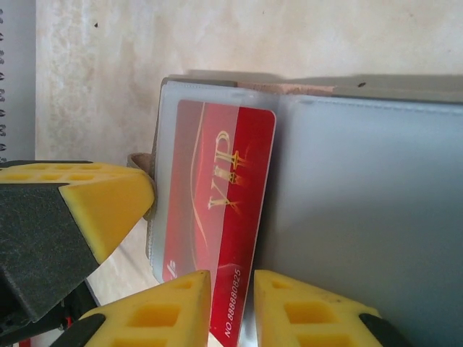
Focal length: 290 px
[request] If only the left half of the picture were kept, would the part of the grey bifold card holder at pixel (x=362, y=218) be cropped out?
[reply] yes
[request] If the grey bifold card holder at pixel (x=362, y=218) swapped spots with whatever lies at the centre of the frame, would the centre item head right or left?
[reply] right
